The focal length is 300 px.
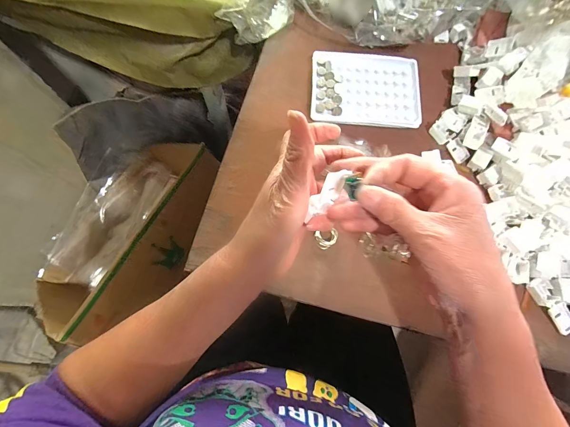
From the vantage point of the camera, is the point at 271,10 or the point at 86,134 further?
the point at 86,134

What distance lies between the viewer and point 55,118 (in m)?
0.682

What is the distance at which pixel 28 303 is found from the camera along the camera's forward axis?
2.337 feet

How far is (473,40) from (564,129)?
165mm

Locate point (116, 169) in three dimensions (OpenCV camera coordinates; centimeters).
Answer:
(-44.3, -11.5, 79.3)

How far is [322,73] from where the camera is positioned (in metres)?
0.371

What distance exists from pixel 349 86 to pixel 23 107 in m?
0.662

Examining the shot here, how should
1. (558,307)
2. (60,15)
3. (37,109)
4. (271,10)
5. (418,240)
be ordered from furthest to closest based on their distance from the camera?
(37,109) > (60,15) > (271,10) > (558,307) > (418,240)

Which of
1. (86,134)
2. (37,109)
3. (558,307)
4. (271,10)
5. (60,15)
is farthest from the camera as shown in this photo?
(86,134)

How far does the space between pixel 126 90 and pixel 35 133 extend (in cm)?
42.2

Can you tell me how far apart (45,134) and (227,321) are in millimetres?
707

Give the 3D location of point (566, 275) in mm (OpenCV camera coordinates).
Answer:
(289, 64, 308)

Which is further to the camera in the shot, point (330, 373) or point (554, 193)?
point (330, 373)

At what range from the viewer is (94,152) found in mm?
753

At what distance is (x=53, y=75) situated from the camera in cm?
91.9

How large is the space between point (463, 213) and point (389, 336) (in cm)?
38.7

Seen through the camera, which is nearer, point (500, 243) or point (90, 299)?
point (500, 243)

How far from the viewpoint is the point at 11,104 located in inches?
23.25

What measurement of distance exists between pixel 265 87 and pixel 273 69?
1.23 inches

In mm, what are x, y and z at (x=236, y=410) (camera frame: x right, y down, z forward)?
(-35, 146, 222)

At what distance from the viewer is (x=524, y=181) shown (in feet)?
1.062

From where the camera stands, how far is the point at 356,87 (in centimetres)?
37.2

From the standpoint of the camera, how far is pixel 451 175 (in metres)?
0.191
